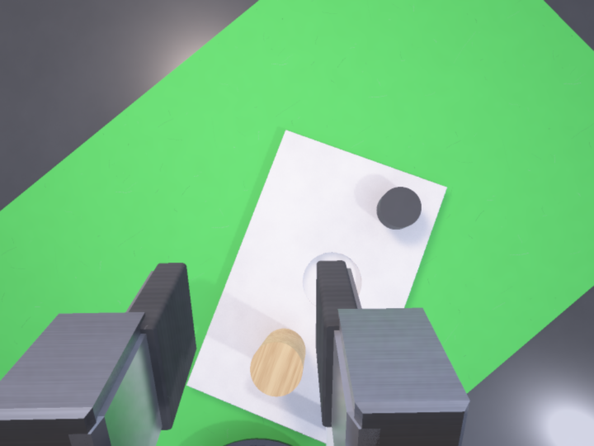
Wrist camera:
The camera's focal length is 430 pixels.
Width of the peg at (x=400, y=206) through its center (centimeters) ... 3.0
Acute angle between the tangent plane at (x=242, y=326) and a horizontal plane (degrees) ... 0
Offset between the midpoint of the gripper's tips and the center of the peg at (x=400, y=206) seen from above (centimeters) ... 9.3
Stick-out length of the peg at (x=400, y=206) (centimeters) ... 2.1
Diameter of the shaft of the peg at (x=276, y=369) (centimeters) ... 3.4
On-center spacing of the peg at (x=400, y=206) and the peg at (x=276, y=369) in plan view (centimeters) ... 14.0
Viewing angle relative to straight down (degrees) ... 6
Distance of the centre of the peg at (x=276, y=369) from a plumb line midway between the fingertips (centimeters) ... 5.7
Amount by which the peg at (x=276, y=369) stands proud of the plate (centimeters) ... 5.9
